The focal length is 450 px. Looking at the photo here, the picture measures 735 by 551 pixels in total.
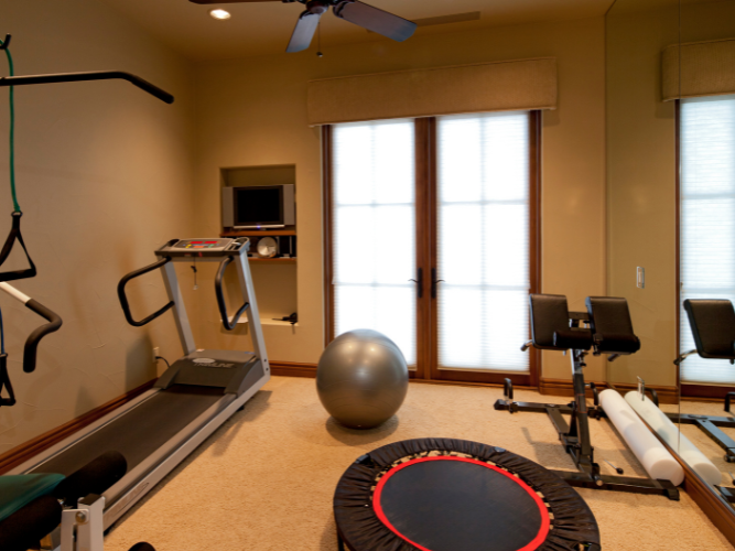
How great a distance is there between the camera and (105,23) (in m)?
3.41

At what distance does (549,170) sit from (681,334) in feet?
6.37

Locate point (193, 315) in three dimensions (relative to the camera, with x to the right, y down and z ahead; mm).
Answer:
(-1805, 416, 4623)

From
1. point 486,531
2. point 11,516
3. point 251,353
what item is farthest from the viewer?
point 251,353

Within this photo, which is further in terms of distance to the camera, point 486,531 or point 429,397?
point 429,397

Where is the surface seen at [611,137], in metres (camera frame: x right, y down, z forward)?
(1.99, -1.13, 3.72)

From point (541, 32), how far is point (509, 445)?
337 cm

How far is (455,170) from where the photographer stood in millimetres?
4129

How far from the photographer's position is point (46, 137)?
2912 mm

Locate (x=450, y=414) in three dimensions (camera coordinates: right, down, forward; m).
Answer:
(0.64, 1.08, 3.49)

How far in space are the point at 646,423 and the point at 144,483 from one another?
122 inches

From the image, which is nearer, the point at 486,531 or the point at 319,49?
the point at 486,531

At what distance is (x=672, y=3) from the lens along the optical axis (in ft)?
8.20

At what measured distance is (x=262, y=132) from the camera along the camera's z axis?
4.47 m

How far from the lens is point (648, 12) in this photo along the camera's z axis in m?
2.95

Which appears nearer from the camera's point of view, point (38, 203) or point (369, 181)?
point (38, 203)

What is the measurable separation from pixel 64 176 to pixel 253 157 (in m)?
1.81

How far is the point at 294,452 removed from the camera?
290 cm

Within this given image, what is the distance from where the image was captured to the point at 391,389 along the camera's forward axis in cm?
305

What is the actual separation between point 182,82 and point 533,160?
3.44 metres

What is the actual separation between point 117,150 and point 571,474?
3.90 metres

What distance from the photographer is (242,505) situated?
2330mm

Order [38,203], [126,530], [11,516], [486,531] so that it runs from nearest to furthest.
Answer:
[11,516]
[486,531]
[126,530]
[38,203]
